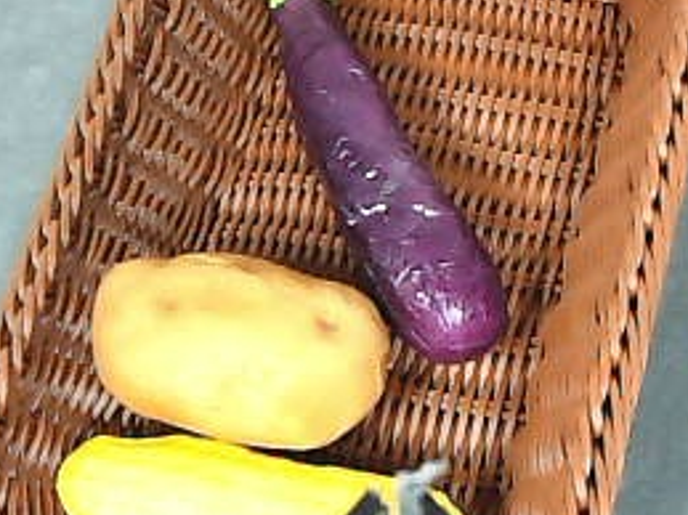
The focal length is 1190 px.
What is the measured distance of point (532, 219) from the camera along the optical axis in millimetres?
408

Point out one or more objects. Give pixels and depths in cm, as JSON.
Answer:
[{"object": "basket", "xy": [341, 221], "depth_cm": 38.5}]

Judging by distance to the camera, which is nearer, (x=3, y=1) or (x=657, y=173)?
(x=657, y=173)

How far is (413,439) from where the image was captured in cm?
39.0

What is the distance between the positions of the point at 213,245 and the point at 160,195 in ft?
0.09

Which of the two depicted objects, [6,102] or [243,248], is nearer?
[243,248]

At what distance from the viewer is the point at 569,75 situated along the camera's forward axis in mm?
427

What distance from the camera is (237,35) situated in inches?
17.23

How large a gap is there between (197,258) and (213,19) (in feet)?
0.35

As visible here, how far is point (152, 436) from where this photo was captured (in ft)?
1.33

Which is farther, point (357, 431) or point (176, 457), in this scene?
point (357, 431)

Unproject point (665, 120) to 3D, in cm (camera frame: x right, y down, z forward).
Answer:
(9.7, -4.1, 35.7)

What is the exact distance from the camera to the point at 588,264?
373 millimetres

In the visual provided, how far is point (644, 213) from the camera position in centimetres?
34.5

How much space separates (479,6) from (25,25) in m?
0.18

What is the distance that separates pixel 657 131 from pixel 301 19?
0.425ft

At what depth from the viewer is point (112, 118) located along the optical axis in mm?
397

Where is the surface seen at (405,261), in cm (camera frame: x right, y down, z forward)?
(1.9, 0.1, 36.5)
